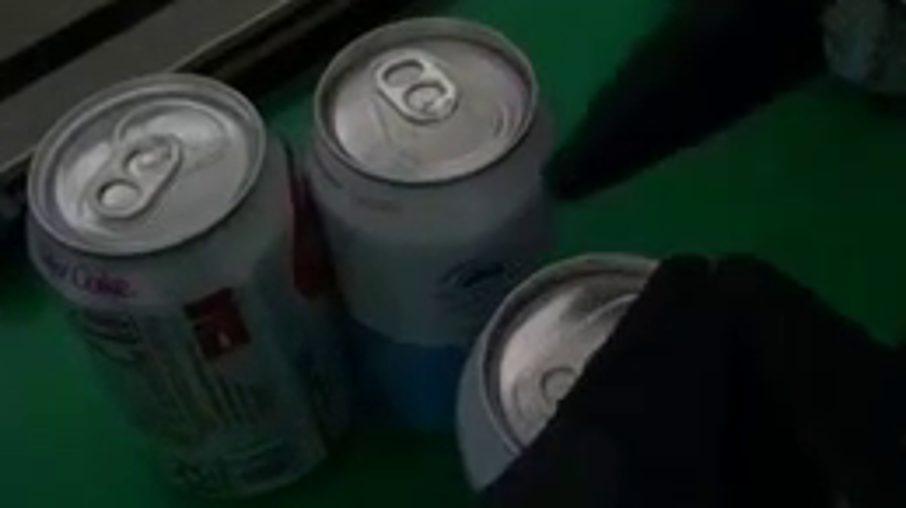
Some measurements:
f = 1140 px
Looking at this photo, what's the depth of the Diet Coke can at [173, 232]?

Depth: 25.3 centimetres.

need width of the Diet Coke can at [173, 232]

About 5.9 centimetres.

